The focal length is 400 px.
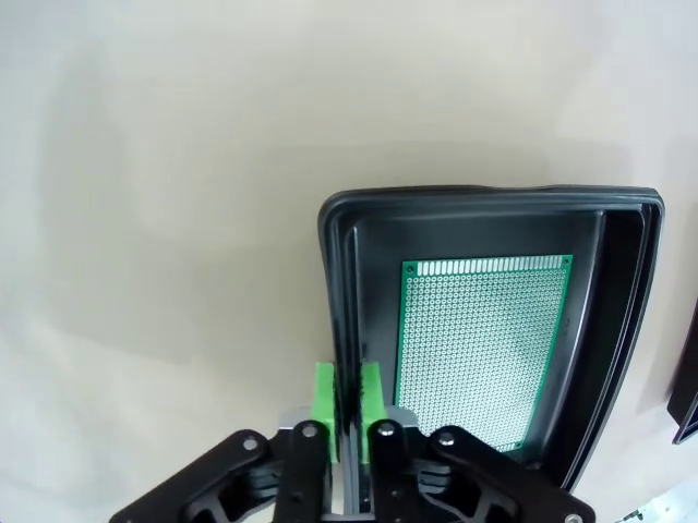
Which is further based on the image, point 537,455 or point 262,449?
point 537,455

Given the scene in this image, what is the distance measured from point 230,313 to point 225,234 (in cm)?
3.3

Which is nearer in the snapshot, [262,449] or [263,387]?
[262,449]

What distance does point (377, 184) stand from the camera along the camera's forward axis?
14.0 cm

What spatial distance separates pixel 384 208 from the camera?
109mm

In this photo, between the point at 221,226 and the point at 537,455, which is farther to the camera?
the point at 537,455

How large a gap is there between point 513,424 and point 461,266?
0.347 feet

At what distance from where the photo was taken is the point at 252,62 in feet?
0.39

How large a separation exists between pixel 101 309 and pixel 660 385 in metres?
0.34

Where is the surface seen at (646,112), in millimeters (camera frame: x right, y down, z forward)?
(140, -73, 138)

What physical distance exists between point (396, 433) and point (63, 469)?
9.00 inches

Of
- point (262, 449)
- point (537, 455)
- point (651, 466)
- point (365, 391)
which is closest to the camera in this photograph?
point (262, 449)

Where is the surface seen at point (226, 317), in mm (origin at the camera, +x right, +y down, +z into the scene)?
(-50, 21, 153)

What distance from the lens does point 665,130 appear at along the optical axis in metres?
0.14

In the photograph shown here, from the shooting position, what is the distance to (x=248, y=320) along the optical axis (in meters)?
0.15

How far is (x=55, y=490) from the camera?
0.619 ft

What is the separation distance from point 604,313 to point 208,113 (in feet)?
0.62

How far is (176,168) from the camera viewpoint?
130 millimetres

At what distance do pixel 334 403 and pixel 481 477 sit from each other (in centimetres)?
5.4

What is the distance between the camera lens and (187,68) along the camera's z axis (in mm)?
117

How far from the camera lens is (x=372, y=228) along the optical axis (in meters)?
0.14

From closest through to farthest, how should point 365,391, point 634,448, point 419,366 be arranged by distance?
point 365,391 < point 419,366 < point 634,448

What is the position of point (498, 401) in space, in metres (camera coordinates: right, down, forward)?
(0.077, 0.070, 0.184)
